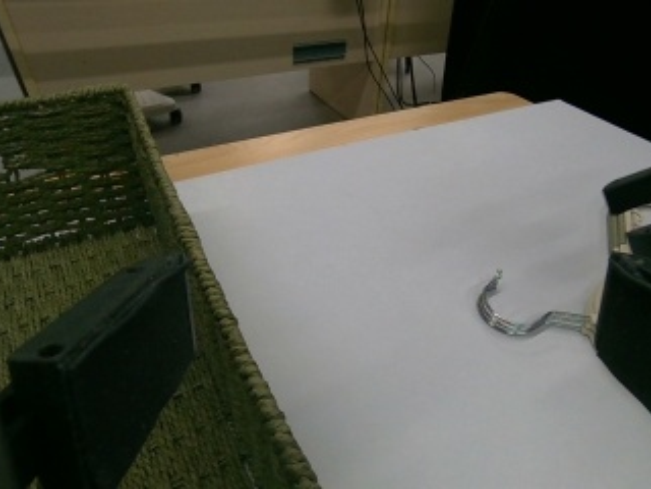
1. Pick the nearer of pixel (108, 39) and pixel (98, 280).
Pixel (98, 280).
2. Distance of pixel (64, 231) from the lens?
36.3 centimeters.
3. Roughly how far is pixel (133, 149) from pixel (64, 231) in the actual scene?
8.8 centimeters.
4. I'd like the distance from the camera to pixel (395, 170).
48.9 centimeters.
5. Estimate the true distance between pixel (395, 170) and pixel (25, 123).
33.5 centimeters.
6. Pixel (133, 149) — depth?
35.0 centimeters.
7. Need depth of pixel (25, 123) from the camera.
30.7 centimeters.
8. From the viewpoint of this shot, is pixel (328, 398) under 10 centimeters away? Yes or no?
No.
